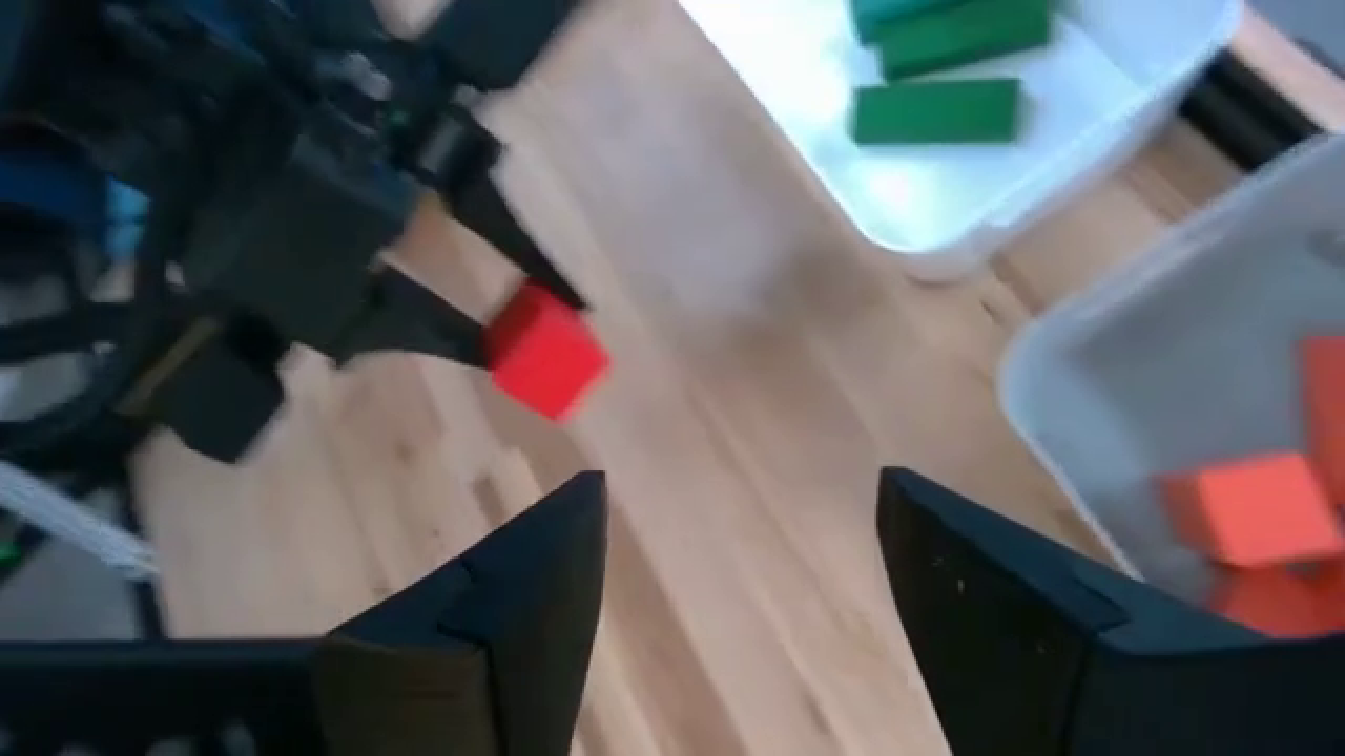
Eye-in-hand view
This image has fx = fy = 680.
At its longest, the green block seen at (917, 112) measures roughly 7.4 centimeters.
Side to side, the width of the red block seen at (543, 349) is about 4.1 centimeters.
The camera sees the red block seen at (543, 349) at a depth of 23.0 centimeters.
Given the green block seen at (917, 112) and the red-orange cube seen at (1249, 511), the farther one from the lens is the green block.
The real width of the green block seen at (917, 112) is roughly 2.8 centimeters.
